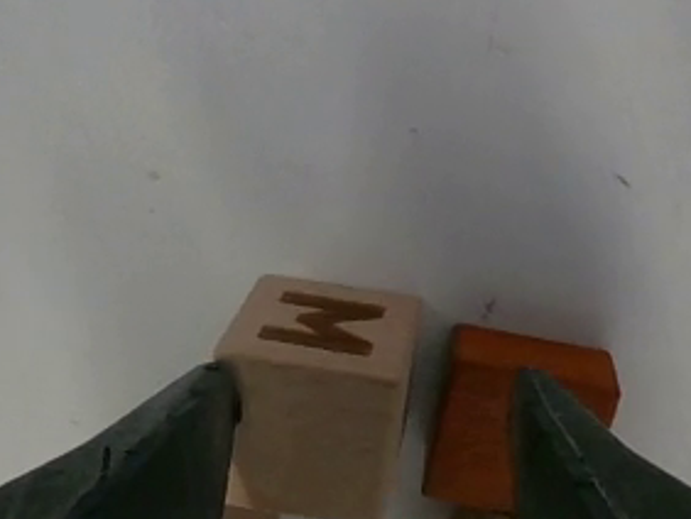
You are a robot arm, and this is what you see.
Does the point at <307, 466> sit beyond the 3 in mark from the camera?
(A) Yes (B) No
A

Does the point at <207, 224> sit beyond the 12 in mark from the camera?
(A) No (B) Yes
A

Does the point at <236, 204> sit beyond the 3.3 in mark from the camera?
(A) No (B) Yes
B

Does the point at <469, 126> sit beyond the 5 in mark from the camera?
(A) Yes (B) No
A

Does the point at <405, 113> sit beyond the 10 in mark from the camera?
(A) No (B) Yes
A

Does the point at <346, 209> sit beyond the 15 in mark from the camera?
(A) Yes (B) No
B

